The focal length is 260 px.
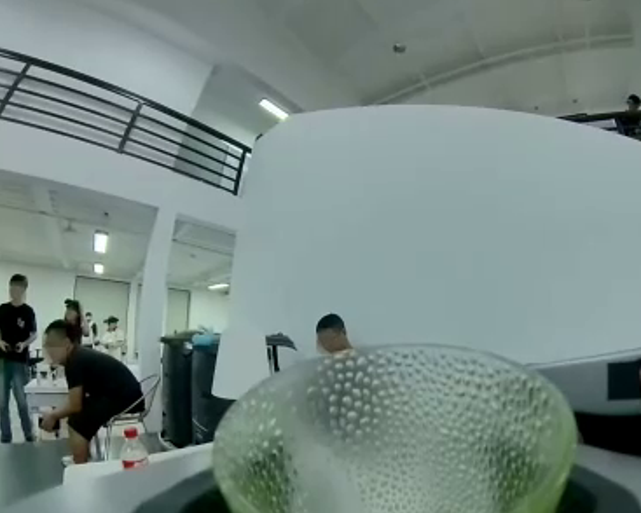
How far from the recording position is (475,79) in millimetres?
4461

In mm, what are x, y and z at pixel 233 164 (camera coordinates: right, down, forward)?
(-1258, -1311, 3854)

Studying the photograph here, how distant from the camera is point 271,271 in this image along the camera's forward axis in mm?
2601

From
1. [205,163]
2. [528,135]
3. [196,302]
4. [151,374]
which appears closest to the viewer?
[528,135]

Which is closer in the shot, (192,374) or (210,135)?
(192,374)

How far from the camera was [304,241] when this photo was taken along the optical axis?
7.700 ft

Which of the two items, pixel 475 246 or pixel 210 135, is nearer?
pixel 475 246

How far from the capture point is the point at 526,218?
1.13 meters

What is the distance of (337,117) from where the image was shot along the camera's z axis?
254.2 centimetres

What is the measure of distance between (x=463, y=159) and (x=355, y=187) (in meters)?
0.85

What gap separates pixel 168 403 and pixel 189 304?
233.25 inches

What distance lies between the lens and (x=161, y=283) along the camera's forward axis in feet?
9.08

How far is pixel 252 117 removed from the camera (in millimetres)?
5604

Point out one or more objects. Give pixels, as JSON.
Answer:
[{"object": "green dimpled glass cup", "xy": [397, 491]}]

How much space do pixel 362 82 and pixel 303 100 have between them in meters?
1.68

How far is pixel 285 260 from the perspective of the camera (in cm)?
247.7

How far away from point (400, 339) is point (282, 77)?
15.167 ft

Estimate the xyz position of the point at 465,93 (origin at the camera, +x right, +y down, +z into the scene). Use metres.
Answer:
(2.832, -3.650, 4.807)
